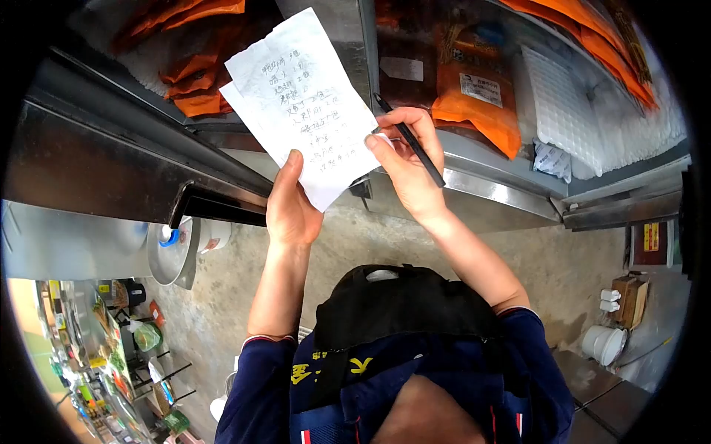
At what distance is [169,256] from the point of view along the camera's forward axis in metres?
1.089

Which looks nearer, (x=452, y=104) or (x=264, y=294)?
(x=264, y=294)

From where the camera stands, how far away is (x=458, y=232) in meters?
0.247

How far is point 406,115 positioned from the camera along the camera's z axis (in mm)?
203

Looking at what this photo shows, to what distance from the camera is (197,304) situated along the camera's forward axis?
61.91 inches

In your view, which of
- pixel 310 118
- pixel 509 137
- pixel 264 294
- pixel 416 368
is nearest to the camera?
pixel 416 368

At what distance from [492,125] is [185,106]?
751mm

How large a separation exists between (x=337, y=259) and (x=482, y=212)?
0.967 meters

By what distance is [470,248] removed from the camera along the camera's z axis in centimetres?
25.0

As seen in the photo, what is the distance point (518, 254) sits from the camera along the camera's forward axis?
1.233 meters

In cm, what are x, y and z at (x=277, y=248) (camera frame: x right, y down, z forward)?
(-8.2, 2.8, 25.0)

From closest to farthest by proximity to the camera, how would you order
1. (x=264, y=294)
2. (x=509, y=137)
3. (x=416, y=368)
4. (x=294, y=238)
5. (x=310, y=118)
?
(x=416, y=368) → (x=310, y=118) → (x=294, y=238) → (x=264, y=294) → (x=509, y=137)

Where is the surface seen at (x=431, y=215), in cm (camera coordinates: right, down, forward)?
(8.9, -0.9, 23.7)

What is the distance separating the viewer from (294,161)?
7.89 inches

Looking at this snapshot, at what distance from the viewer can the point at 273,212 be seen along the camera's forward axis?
0.216 m

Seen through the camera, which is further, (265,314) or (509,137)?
(509,137)

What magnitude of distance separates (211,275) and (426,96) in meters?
1.794

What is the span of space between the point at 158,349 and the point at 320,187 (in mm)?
2858

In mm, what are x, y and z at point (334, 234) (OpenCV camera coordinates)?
(-93, 70, 1400)

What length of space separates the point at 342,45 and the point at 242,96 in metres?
0.122

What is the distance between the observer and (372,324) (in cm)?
22.8

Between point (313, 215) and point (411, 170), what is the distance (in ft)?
0.406
